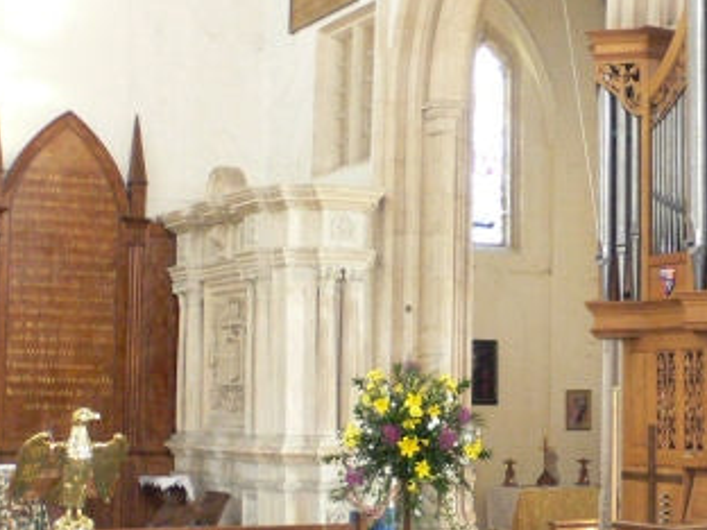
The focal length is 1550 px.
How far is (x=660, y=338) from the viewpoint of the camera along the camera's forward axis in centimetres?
765

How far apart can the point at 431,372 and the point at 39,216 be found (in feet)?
11.7

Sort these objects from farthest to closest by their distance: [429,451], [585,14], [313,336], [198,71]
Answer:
[585,14] → [198,71] → [313,336] → [429,451]

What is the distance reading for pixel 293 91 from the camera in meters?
13.1

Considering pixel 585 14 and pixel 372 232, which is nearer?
pixel 372 232

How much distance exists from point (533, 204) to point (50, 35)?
515cm

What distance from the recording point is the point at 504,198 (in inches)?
607

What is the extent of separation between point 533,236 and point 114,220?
4535 millimetres

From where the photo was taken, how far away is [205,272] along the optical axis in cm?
1219

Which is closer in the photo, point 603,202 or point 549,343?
point 603,202

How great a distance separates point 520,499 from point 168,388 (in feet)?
10.1

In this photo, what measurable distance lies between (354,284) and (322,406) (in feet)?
2.97

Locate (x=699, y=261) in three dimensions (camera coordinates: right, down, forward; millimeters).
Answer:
(1648, -16, 7295)

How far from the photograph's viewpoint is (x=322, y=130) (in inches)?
501

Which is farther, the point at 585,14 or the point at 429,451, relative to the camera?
the point at 585,14

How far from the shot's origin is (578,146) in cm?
1566

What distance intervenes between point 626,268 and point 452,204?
3637mm

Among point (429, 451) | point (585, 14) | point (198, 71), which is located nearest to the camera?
point (429, 451)

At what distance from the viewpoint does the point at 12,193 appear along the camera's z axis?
491 inches

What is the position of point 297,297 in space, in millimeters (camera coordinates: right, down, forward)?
(-384, 229, 10853)

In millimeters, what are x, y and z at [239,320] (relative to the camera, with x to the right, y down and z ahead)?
(-843, 411, 11571)

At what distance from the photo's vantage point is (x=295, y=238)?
10.9 metres

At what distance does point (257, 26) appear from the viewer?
13608 millimetres
